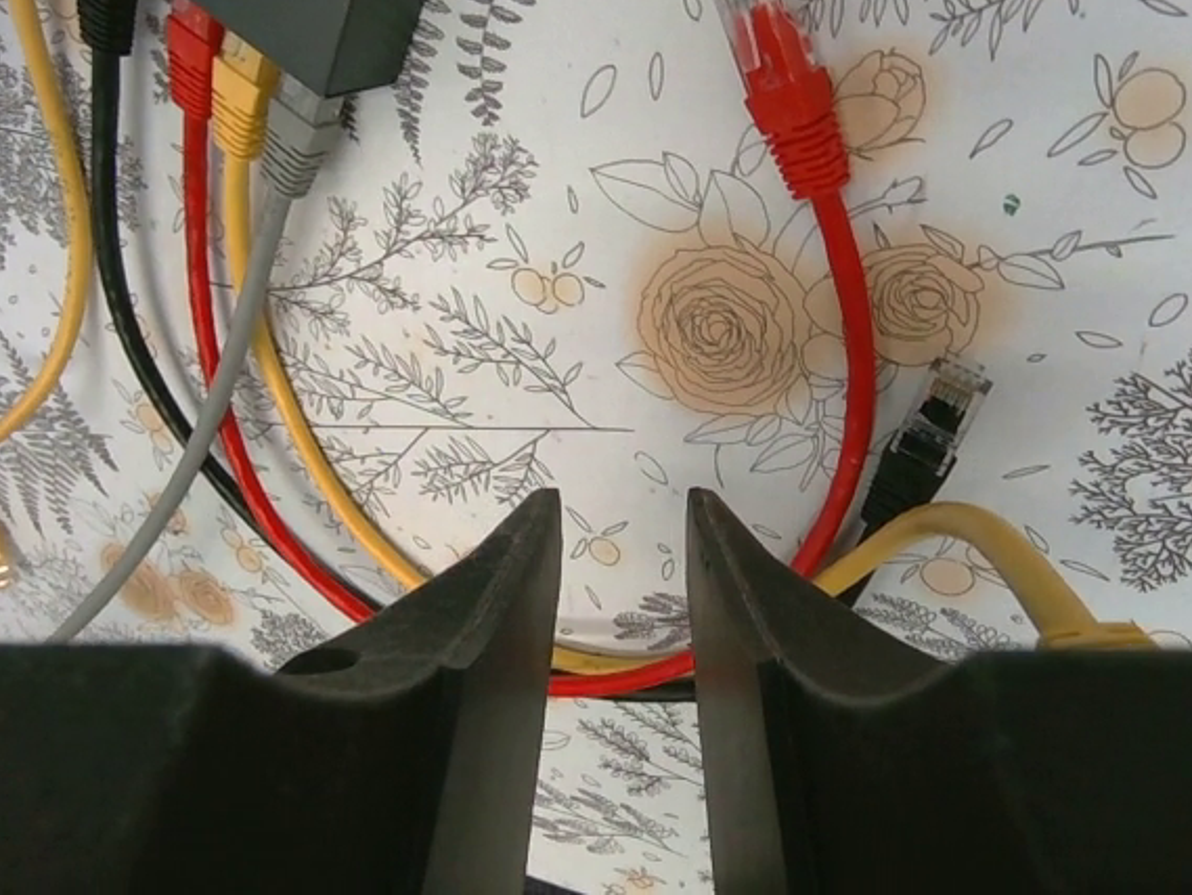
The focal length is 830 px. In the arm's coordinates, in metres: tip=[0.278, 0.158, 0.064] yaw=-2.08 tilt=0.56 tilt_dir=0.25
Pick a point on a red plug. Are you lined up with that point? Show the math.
Red plug: at (788, 86)
Spot straight below the gripper: (712, 390)
Error right in the picture ≈ 0.016 m
Error up in the picture ≈ 0.068 m
Picture right, in the arm's axes = (cos(yaw), sin(yaw)) = (cos(-2.08), sin(-2.08)) = (-0.487, -0.873)
Picture up, in the arm's axes = (-sin(yaw), cos(yaw)) = (0.873, -0.487)
Move = error right · picture right + error up · picture up = 0.016 · (-0.487, -0.873) + 0.068 · (0.873, -0.487) = (0.052, -0.047) m
New position = tip + move = (0.278, 0.158) + (0.052, -0.047) = (0.330, 0.111) m
Length of the move = √(0.052² + (-0.047)²) = 0.070 m
Lined up (within 0.02 m)? 0.070 ≥ 0.02, so no
